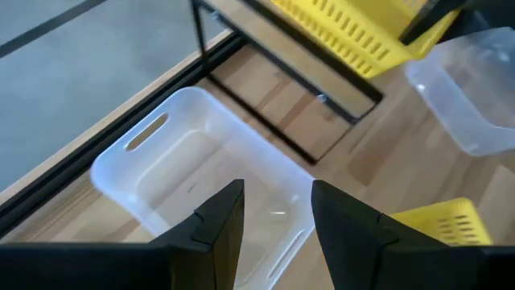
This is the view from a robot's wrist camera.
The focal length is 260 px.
Answer up or down. In the frame, which way is the white basket at (204, 150) from the yellow basket at (447, 220)?
up

Say left or right: where is the gripper relative to the yellow basket at (447, 220) in the picture?
left

Which way must the white basket at (204, 150) move, left or right in the image, to line up with the gripper?
right

